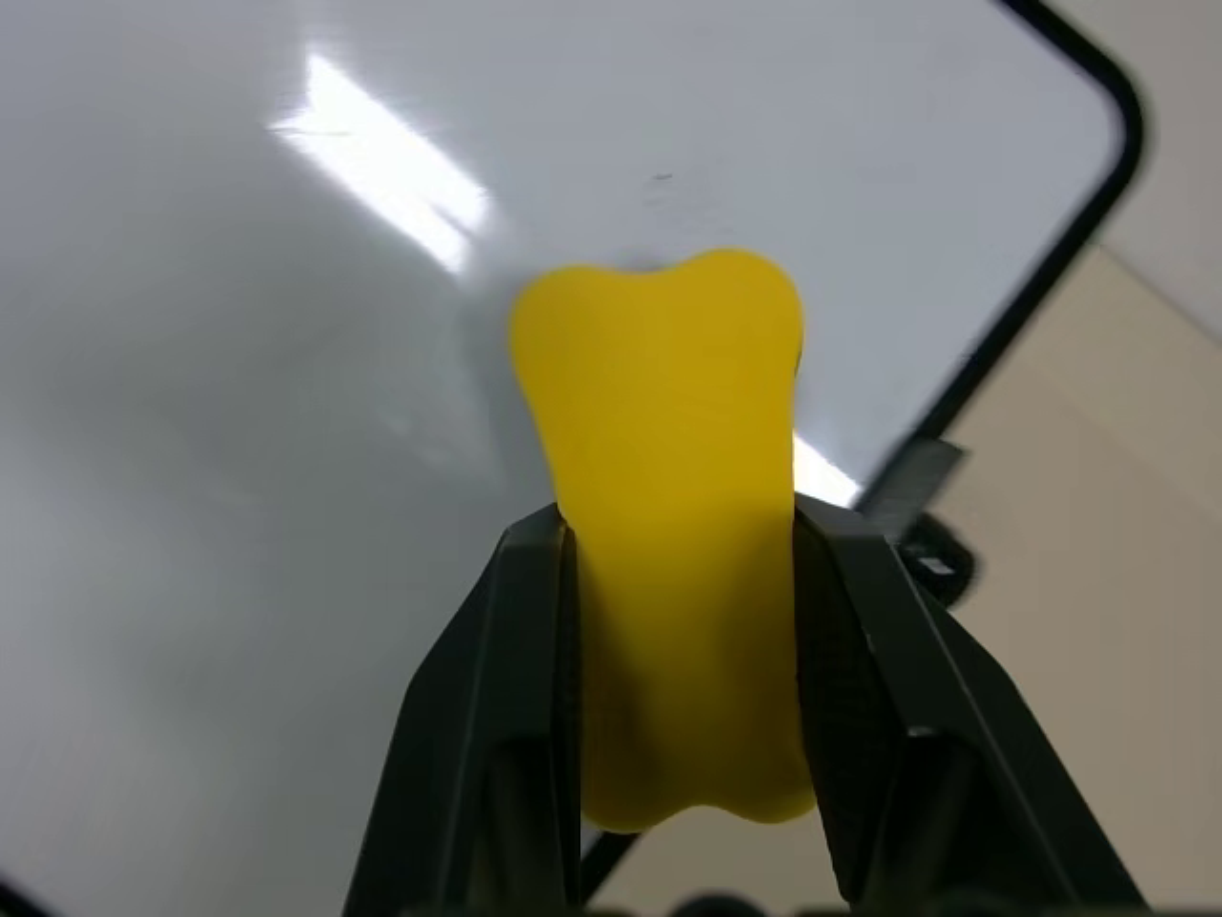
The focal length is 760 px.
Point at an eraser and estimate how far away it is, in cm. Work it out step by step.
Position in the image: (669, 518)
Edge pixels: (649, 271), (710, 805)
Apparent size = sqrt((710 - 649)^2 + (805 - 271)^2) = 537 px
Physical size: about 6.3 cm
Depth = focal length * physical size / apparent size = 760 * 6.3 / 537 = 8.9 cm
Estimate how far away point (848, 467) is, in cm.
12.0
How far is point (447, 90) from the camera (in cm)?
11.8
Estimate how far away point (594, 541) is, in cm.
8.7
